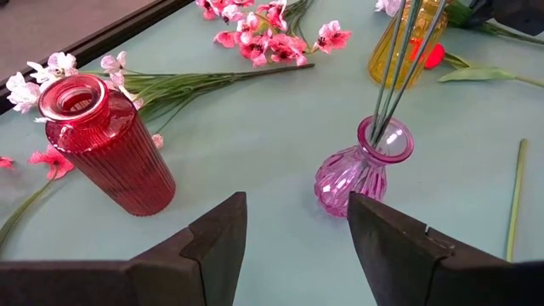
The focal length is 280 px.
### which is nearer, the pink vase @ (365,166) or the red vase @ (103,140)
The red vase

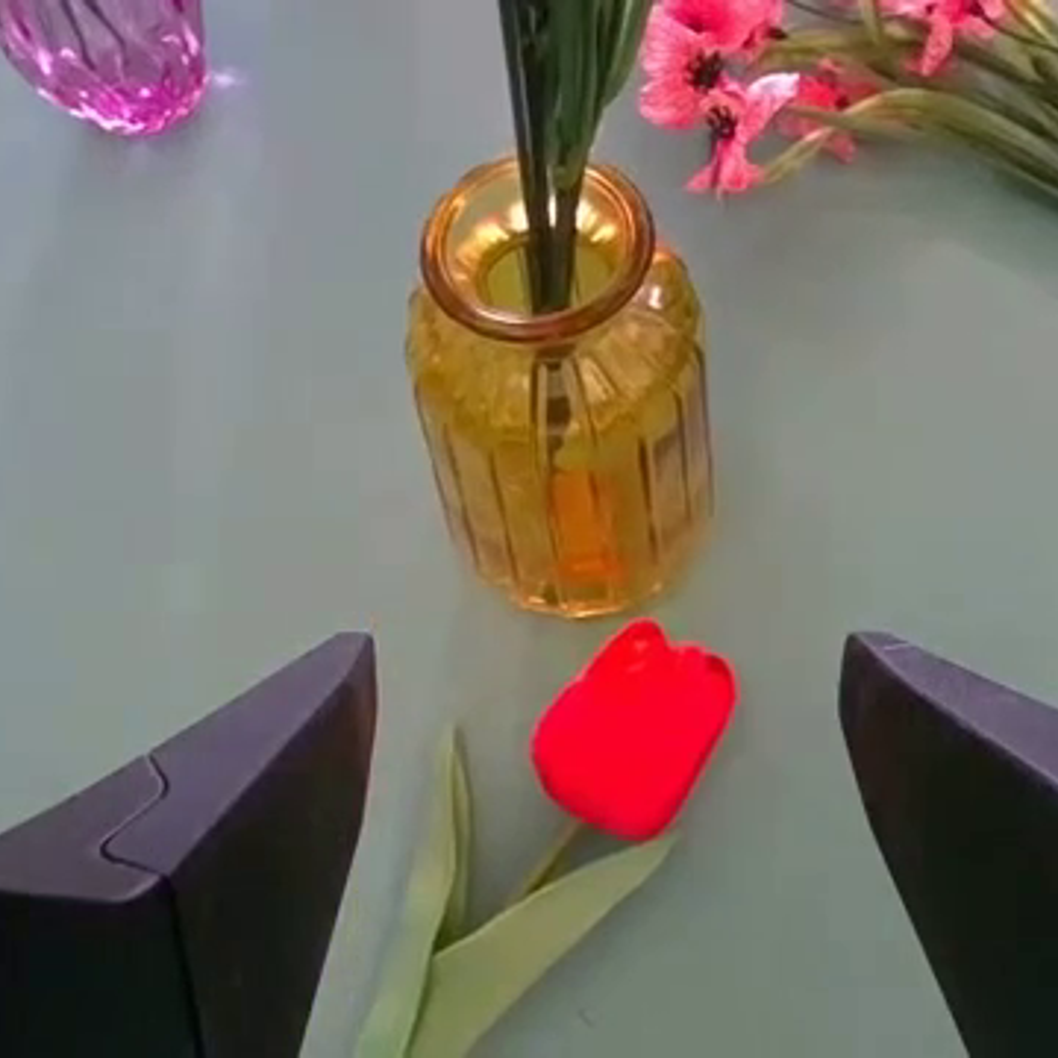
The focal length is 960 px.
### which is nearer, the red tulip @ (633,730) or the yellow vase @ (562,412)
The yellow vase

